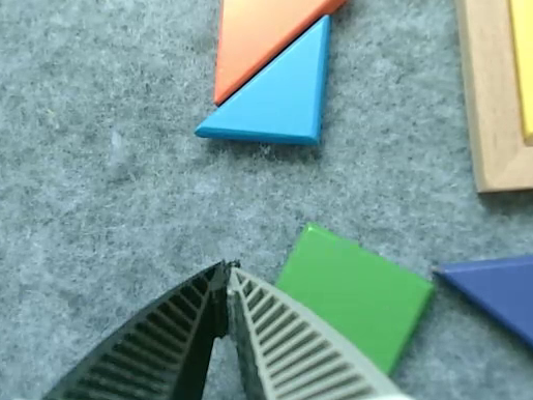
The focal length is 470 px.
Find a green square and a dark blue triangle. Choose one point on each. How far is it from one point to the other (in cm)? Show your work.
Green square: pixel (357, 296), depth ~ 11.9 cm
Dark blue triangle: pixel (522, 289), depth ~ 11.2 cm
Gap across the image ~ 3.8 cm
Depth gap = 11.9 - 11.2 = 0.7 cm
Straight-line distance = sqrt(gap across the image**2 + depth gap**2) = sqrt(3.8**2 + 0.7**2) = 3.9 cm
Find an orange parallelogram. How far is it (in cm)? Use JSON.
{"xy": [283, 4], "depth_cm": 12.6}
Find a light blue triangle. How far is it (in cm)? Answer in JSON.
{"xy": [272, 104], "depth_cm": 12.5}
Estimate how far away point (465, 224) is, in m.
0.12
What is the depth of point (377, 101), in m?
0.13
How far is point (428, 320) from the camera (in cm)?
12.3
